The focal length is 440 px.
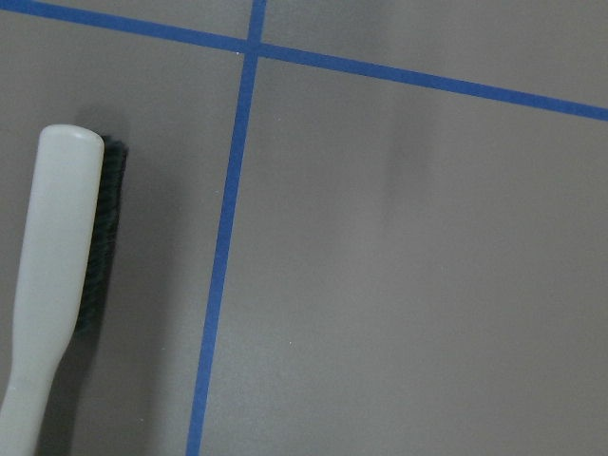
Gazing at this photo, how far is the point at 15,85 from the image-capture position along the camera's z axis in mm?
310

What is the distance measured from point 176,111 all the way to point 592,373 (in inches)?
15.55

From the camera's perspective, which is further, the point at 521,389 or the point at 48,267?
the point at 521,389

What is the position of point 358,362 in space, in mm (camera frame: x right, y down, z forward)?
(42, 106, 345)

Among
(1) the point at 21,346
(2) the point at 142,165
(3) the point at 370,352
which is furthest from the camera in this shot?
(3) the point at 370,352

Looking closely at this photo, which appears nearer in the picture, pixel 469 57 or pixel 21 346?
pixel 21 346

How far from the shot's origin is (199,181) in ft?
1.069

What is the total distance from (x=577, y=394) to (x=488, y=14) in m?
0.317

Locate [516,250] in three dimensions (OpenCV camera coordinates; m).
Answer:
(0.169, 0.019, 0.352)

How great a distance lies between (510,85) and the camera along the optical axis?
13.59 inches

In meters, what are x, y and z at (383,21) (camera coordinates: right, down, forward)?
(0.059, -0.156, 0.333)

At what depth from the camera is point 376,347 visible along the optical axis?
345mm

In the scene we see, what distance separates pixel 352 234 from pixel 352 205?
22 millimetres

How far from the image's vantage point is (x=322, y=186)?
335mm

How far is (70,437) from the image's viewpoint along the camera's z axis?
0.325m

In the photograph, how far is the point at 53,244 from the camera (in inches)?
10.46

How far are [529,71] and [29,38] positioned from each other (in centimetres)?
37.4

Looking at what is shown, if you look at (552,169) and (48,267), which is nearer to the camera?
(48,267)

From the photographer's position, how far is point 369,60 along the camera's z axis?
13.13 inches

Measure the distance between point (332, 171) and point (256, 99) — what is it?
3.10 inches

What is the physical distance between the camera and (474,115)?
1.127 feet

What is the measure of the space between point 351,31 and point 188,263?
213 mm

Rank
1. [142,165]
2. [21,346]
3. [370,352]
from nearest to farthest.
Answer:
[21,346]
[142,165]
[370,352]
